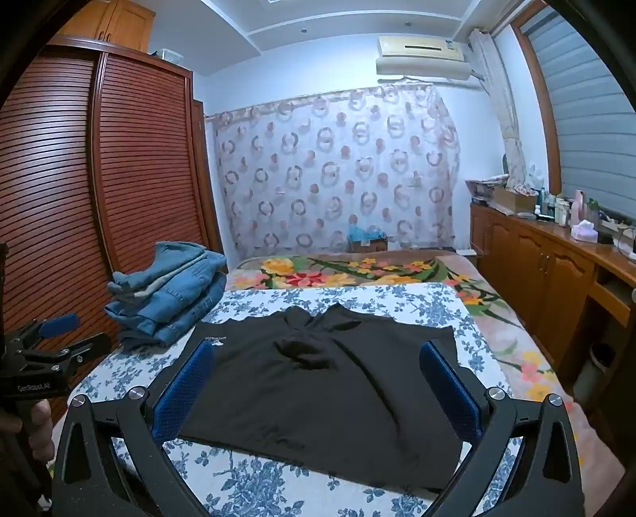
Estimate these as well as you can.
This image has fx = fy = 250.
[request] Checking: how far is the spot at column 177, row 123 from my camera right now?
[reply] 1.099 m
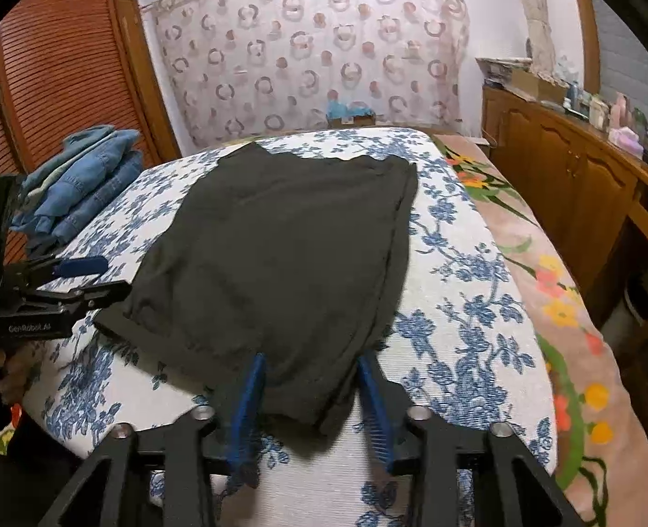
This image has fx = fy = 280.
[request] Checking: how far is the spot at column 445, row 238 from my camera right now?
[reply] 0.200 m
